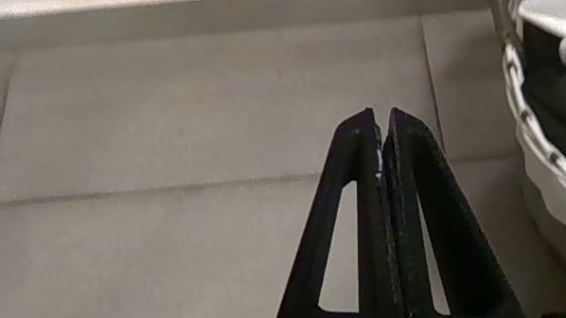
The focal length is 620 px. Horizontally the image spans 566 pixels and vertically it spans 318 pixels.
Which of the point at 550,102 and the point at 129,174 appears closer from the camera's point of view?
the point at 550,102

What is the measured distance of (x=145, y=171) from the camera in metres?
0.827

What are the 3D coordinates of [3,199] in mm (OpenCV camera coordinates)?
(-369, 53, 834)

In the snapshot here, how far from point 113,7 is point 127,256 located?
341 mm

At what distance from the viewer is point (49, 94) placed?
898 mm

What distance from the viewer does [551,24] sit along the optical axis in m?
0.429

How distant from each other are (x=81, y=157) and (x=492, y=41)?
59.1 cm

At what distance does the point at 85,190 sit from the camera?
0.826 metres

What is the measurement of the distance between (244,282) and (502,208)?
12.96 inches

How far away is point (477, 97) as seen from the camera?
818 millimetres

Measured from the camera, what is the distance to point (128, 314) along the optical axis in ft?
2.445

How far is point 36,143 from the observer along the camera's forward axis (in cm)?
86.5

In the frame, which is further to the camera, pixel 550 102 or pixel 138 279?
pixel 138 279

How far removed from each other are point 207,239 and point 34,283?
21.8 centimetres

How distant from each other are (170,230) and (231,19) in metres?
0.312

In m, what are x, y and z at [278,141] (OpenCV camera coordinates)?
(-0.007, -0.024, 0.824)

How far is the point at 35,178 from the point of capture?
33.14 inches

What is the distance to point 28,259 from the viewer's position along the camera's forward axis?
31.16 inches

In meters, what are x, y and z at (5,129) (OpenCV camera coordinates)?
(-0.388, -0.042, 0.881)

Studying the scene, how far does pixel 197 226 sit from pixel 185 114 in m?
0.168
